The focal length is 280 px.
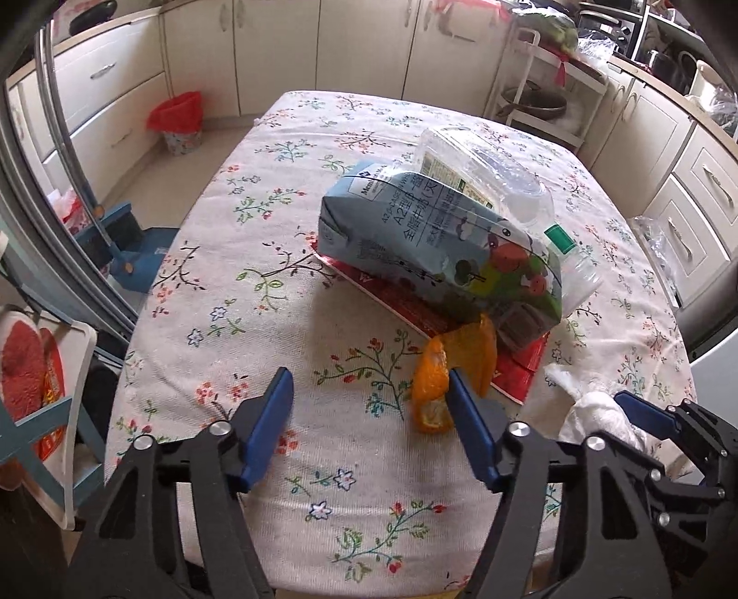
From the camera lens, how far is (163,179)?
862 mm

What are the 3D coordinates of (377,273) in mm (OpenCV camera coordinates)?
(6, -14, 152)

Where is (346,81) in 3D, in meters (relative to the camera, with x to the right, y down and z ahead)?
(-0.086, -0.914, 0.929)

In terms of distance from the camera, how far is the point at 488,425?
77 mm

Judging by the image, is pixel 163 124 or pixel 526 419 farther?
pixel 163 124

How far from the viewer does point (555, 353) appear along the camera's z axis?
0.489 feet

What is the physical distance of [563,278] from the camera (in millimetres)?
134

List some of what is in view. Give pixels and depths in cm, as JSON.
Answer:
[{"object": "shelf rack", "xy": [546, 129], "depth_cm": 77.2}, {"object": "orange peel", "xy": [438, 383], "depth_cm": 10.5}, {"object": "red wrapper", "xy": [517, 373], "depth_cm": 13.8}, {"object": "blue milk carton", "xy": [438, 244], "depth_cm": 12.6}, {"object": "red liner", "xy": [178, 122], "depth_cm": 82.2}]

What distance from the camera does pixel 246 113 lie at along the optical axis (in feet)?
3.400

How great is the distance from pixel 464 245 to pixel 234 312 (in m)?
0.120

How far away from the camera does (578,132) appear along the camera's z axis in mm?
757

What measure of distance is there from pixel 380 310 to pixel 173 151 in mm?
1359

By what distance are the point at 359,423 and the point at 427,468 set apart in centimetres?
3.8

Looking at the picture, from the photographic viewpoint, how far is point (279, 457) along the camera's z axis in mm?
104

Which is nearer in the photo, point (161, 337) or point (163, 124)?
point (161, 337)

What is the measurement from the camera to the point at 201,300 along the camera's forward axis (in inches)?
5.54

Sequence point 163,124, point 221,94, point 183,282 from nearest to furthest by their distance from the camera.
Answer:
point 183,282
point 163,124
point 221,94

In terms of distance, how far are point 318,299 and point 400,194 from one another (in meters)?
0.069
